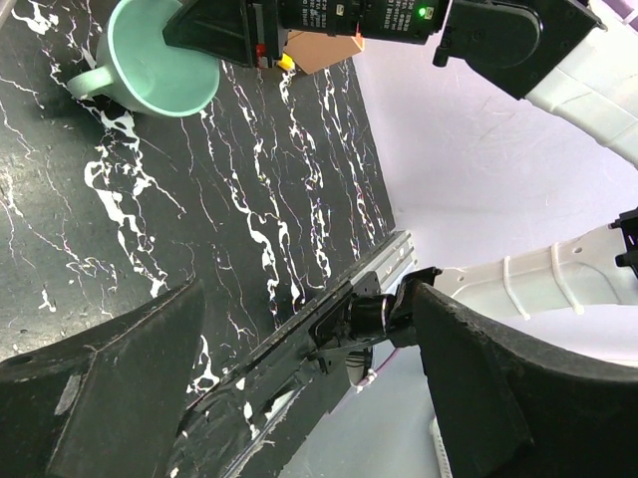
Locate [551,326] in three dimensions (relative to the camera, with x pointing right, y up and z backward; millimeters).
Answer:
(444, -156, -716)

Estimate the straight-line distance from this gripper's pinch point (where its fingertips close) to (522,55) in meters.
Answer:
0.203

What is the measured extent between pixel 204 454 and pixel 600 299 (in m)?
0.383

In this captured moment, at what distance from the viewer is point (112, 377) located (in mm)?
82

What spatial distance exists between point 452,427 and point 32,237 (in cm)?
27.0

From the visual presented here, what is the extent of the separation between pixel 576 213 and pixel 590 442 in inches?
27.37

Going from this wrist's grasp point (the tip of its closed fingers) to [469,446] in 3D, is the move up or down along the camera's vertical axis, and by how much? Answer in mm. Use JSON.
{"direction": "down", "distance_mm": 32}

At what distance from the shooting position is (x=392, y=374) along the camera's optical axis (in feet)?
2.183

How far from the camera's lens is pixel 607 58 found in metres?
0.233

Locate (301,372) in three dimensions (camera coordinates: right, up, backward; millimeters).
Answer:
(-12, -156, -465)

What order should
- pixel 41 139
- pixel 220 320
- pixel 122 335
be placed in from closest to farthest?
pixel 122 335, pixel 41 139, pixel 220 320

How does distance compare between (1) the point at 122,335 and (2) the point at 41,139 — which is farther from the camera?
(2) the point at 41,139

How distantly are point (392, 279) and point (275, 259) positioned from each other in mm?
328

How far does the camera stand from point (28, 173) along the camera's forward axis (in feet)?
0.834

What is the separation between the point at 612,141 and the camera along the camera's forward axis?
26.7 cm

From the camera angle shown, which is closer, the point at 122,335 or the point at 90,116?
the point at 122,335

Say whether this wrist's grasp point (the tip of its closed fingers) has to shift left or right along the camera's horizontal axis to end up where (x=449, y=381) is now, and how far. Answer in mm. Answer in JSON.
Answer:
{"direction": "right", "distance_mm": 40}

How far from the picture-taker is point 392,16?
254 millimetres

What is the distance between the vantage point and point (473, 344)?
93 mm

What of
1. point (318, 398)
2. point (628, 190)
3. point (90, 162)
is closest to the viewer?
point (90, 162)

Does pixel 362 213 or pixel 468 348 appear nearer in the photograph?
pixel 468 348

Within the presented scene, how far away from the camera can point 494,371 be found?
3.24 inches

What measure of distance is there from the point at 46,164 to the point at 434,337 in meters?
0.274

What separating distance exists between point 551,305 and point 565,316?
391mm

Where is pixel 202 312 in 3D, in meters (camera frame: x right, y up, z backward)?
(-0.042, -0.027, -0.150)

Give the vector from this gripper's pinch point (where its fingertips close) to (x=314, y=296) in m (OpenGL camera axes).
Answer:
(0.005, -0.051, -0.355)

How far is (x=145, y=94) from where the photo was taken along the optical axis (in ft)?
1.056
